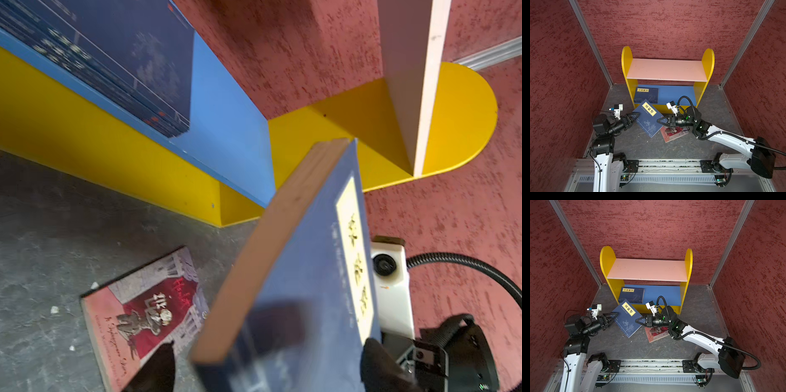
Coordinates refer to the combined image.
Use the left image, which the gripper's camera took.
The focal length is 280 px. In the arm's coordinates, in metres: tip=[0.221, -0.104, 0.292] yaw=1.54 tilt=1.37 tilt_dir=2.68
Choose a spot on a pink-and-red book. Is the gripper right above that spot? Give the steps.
Pink-and-red book: at (148, 314)
Going straight down, the gripper lands at: (266, 358)
Gap right in the picture ≈ 0.207 m, ignoring height (the point only appears left of the landing spot because of the viewpoint)
Gap up in the picture ≈ 0.094 m
Picture right, in the arm's axes = (cos(yaw), sin(yaw)) = (cos(1.54), sin(1.54)) = (0.031, 1.000)
Picture up, in the arm's axes = (-sin(yaw), cos(yaw)) = (-1.000, 0.031)
Move = gap right * picture right + gap up * picture up = 0.207 * (0.031, 1.000) + 0.094 * (-1.000, 0.031) = (-0.088, 0.210) m
Goal = tip + move = (0.221, -0.104) + (-0.088, 0.210) = (0.133, 0.106) m
Length of the move = sqrt((-0.088)^2 + 0.210^2) = 0.228 m
Lined up (within 0.02 m)? 0.228 >= 0.02, so no
